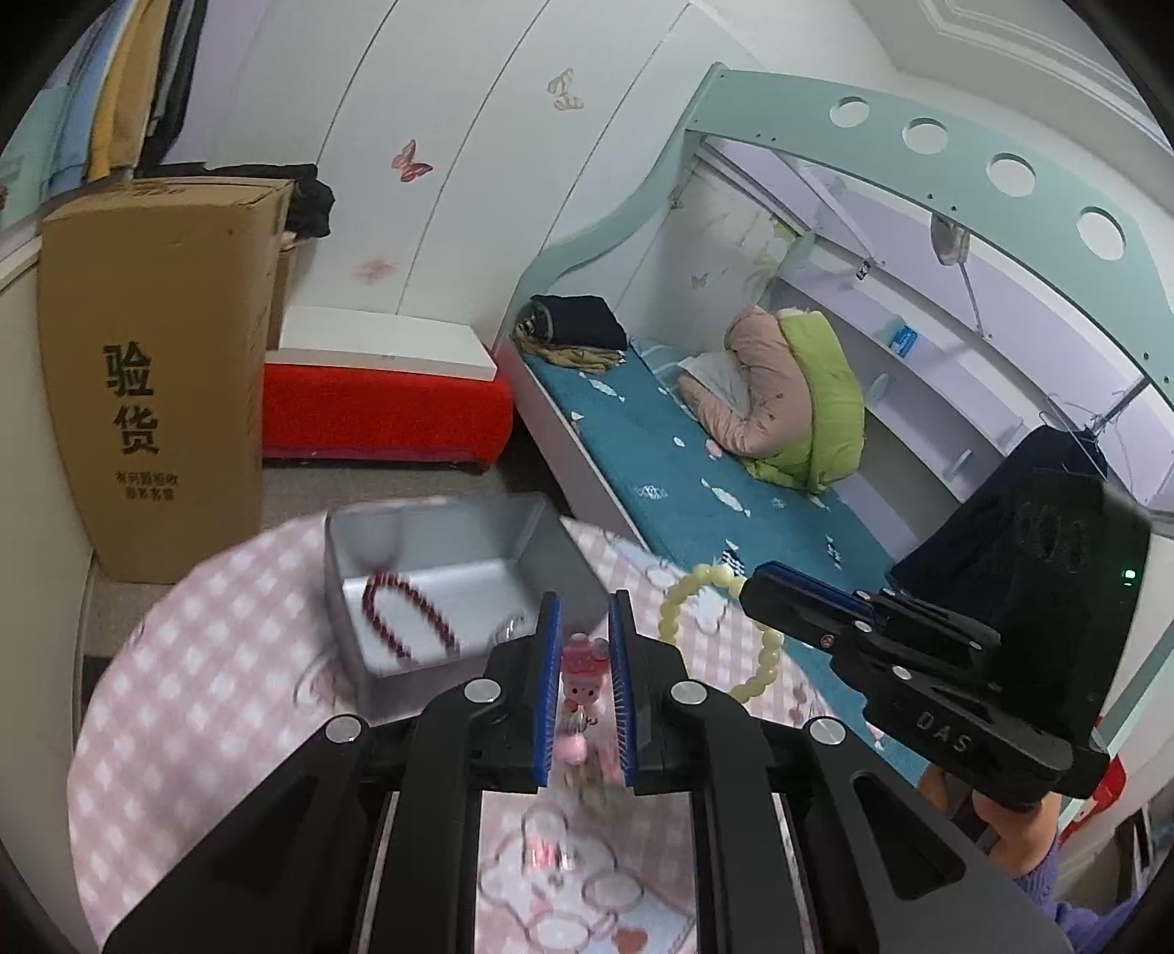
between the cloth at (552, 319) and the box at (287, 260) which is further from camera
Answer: cloth
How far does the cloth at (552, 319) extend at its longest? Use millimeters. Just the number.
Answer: 330
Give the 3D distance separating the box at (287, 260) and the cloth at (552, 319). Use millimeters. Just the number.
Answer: 804
